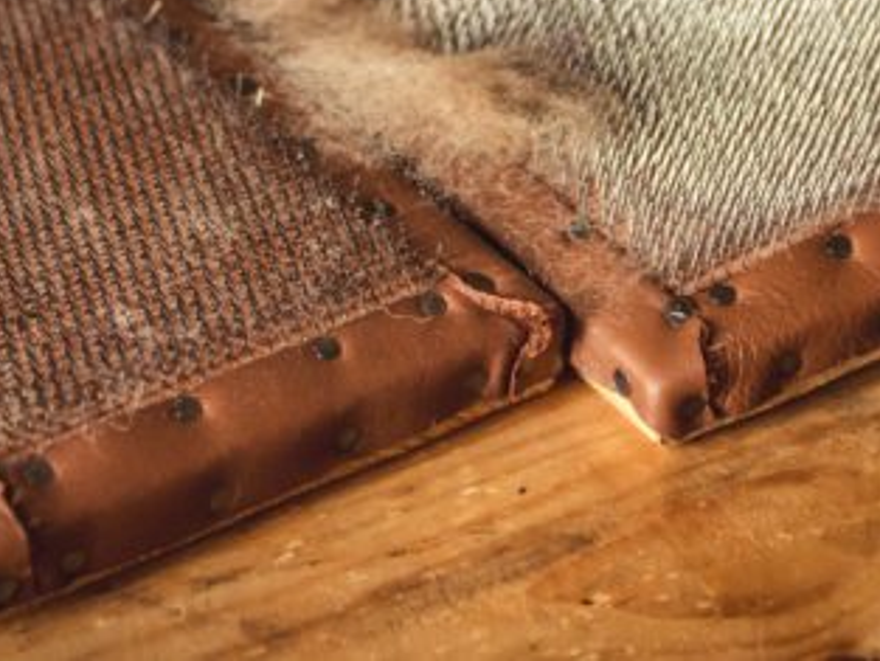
the tan leather strip at (282,423) overall length	107 mm
the tan leather strip at (282,423)_width	26 mm
